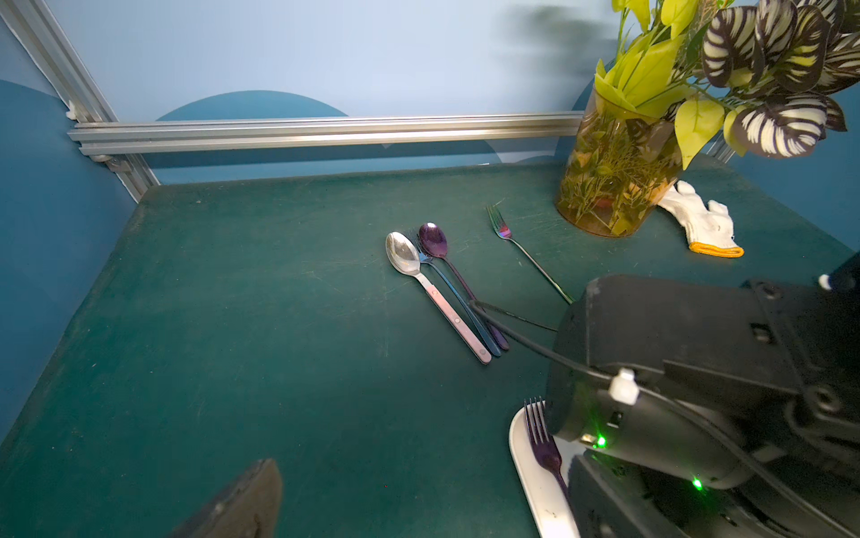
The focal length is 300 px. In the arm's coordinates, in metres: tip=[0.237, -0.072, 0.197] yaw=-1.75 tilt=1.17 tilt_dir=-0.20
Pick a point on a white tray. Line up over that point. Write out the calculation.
White tray: pixel (551, 510)
Where the gripper would land: (409, 519)
Error right in the picture: about 0.116 m
Error up in the picture: about 0.006 m
Picture right, in the arm's axes = (cos(yaw), sin(yaw)) = (cos(-1.75), sin(-1.75)) = (-0.178, -0.984)
Picture up, in the arm's axes = (-sin(yaw), cos(yaw)) = (0.984, -0.178)
Move = error right * picture right + error up * picture up = 0.116 * (-0.178, -0.984) + 0.006 * (0.984, -0.178) = (-0.015, -0.115) m
Target = tip + move = (0.237, -0.072) + (-0.015, -0.115) = (0.222, -0.187) m
Distance to move = sqrt((-0.015)^2 + (-0.115)^2) = 0.116 m
Lined up before the move (within 0.02 m)? 0.116 >= 0.02, so no
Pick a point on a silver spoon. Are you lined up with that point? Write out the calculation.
Silver spoon: pixel (401, 251)
Where the gripper would land: (409, 519)
Error right in the picture: about -0.021 m
Error up in the picture: about 0.263 m
Picture right, in the arm's axes = (cos(yaw), sin(yaw)) = (cos(-1.75), sin(-1.75)) = (-0.178, -0.984)
Picture up, in the arm's axes = (-sin(yaw), cos(yaw)) = (0.984, -0.178)
Move = error right * picture right + error up * picture up = -0.021 * (-0.178, -0.984) + 0.263 * (0.984, -0.178) = (0.263, -0.026) m
Target = tip + move = (0.237, -0.072) + (0.263, -0.026) = (0.500, -0.098) m
Distance to move = sqrt(0.263^2 + (-0.026)^2) = 0.264 m
Lined up (within 0.02 m)? 0.264 >= 0.02, so no
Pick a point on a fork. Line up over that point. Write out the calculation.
Fork: pixel (500, 227)
Where the gripper would land: (409, 519)
Error right in the picture: about 0.127 m
Error up in the picture: about 0.342 m
Picture right, in the arm's axes = (cos(yaw), sin(yaw)) = (cos(-1.75), sin(-1.75)) = (-0.178, -0.984)
Picture up, in the arm's axes = (-sin(yaw), cos(yaw)) = (0.984, -0.178)
Move = error right * picture right + error up * picture up = 0.127 * (-0.178, -0.984) + 0.342 * (0.984, -0.178) = (0.314, -0.186) m
Target = tip + move = (0.237, -0.072) + (0.314, -0.186) = (0.551, -0.258) m
Distance to move = sqrt(0.314^2 + (-0.186)^2) = 0.365 m
Lined up before the move (within 0.02 m)? 0.365 >= 0.02, so no
